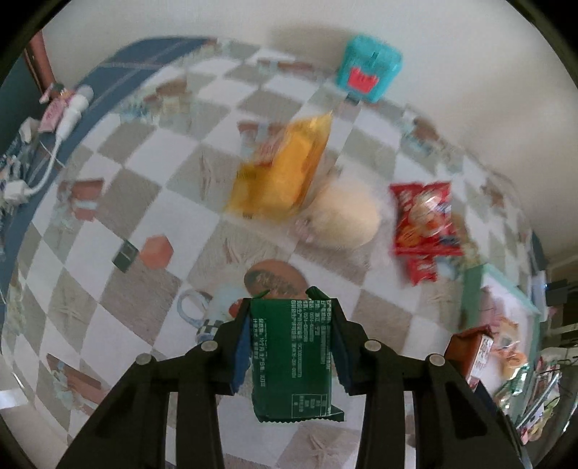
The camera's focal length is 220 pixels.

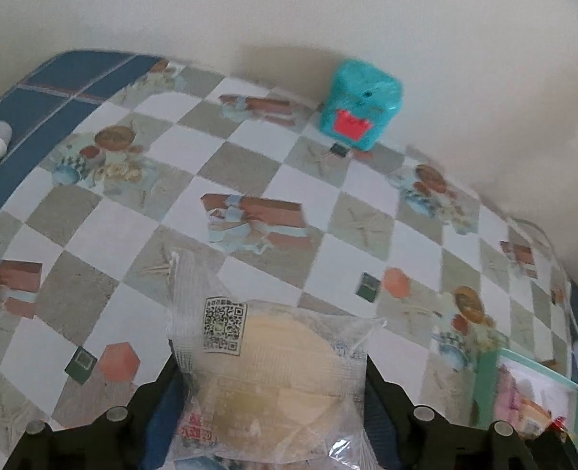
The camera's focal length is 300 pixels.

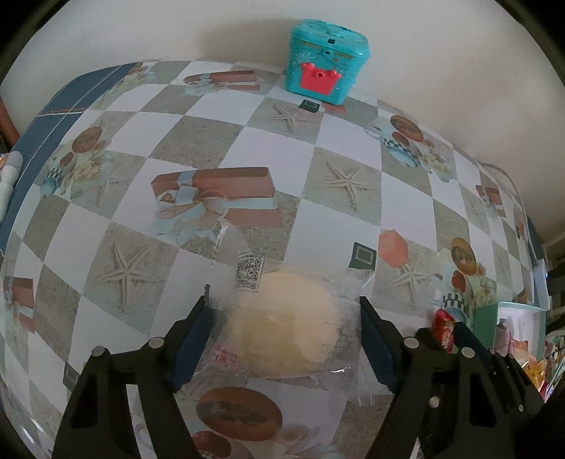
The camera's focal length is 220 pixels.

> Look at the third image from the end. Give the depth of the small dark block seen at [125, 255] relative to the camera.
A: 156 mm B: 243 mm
A
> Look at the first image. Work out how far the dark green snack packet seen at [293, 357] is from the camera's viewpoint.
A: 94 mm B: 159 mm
A
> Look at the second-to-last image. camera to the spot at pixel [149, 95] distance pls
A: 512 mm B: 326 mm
B
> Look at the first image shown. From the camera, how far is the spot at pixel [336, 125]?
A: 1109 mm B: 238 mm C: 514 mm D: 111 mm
B
